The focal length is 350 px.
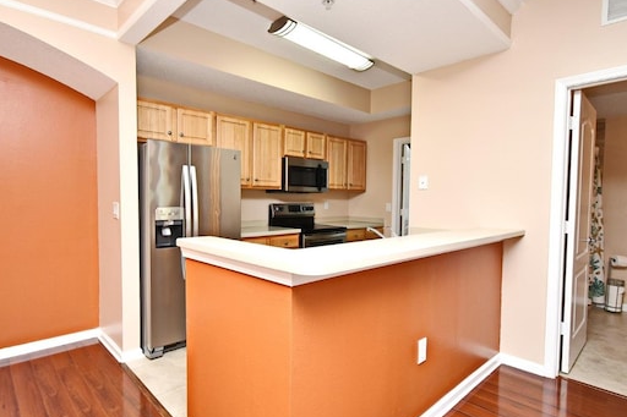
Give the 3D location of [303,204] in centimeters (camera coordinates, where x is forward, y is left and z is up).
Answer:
(475, 16, 5)

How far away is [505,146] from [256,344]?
236cm

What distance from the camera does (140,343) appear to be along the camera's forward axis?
8.64 ft

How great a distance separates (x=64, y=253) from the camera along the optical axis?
275cm

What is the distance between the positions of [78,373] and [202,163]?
1757 millimetres

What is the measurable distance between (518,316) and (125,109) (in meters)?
3.26

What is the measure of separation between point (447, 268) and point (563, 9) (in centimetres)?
193

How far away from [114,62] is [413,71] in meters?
2.39

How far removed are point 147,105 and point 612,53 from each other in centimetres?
328

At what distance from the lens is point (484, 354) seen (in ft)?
8.42

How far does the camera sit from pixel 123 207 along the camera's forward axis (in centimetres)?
250

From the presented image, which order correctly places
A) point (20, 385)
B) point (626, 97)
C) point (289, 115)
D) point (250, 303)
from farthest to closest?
point (289, 115) → point (626, 97) → point (20, 385) → point (250, 303)

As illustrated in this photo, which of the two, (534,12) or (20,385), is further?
(534,12)

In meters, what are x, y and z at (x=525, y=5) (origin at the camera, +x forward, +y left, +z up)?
(2.66, -1.47, 1.42)

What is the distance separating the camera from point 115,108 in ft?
8.29

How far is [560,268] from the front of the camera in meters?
2.59

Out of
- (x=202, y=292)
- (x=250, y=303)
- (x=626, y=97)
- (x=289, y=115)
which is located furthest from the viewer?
(x=289, y=115)

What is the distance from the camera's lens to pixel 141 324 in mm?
2647

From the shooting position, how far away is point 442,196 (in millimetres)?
3079

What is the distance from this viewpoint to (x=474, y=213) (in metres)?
2.90

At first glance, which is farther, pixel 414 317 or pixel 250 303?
pixel 414 317

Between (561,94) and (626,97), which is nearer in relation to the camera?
(561,94)

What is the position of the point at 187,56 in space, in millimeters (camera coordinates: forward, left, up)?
(2896, 1054, 1262)
